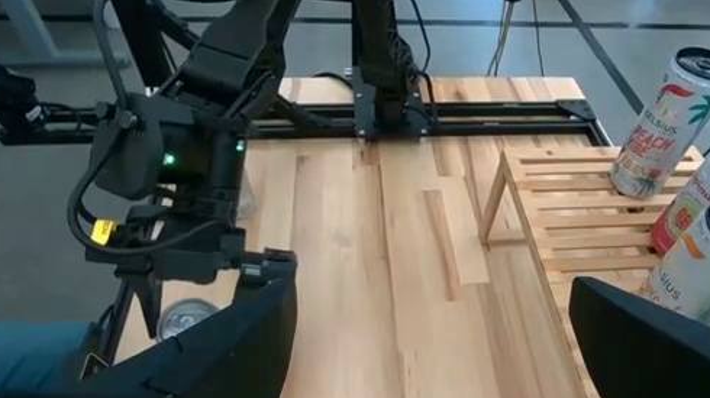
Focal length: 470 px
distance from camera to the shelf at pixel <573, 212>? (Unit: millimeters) ~488 millimeters
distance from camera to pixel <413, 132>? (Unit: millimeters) ~812 millimeters
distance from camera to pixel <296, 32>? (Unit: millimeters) ~2774 millimeters
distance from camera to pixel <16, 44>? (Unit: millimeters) ~2631 millimeters
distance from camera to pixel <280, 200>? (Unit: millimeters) ~733 millimeters
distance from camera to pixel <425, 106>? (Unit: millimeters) ~854 millimeters
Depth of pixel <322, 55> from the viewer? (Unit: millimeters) ~2604 millimeters
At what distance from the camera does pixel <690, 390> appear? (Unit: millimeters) ~65 millimeters
